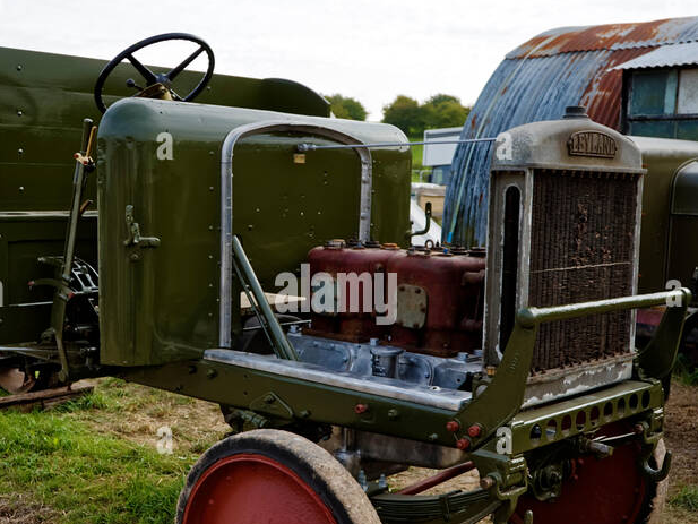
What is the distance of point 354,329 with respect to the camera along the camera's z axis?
410 centimetres

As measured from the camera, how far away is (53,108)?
5.17 m

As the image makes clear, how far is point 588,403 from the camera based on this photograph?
11.5 feet

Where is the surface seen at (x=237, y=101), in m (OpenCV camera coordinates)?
(-0.65, -0.93, 5.74)

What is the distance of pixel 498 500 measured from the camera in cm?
317

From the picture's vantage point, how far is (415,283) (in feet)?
12.7

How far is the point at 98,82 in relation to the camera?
15.2 ft

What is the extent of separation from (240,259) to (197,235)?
8.2 inches

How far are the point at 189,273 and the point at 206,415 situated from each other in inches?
146

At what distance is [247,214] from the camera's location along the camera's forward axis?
4350mm

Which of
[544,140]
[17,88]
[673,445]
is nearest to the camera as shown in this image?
[544,140]

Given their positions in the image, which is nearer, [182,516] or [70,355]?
[182,516]

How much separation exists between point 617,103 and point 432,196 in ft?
20.8

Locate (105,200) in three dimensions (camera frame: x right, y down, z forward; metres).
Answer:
(-1.00, -0.25, 3.99)

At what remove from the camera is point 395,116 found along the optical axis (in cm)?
4918

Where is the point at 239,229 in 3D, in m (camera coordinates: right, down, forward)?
(-0.49, -0.14, 4.32)

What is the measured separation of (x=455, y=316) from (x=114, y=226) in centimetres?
142

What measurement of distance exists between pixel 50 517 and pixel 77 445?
120 centimetres

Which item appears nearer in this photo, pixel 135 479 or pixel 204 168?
pixel 204 168

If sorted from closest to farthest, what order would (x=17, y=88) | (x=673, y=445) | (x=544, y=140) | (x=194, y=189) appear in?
(x=544, y=140) < (x=194, y=189) < (x=17, y=88) < (x=673, y=445)

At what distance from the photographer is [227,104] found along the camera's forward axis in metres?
5.76

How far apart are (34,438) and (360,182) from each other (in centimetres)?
322

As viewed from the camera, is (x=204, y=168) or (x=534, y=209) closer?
(x=534, y=209)
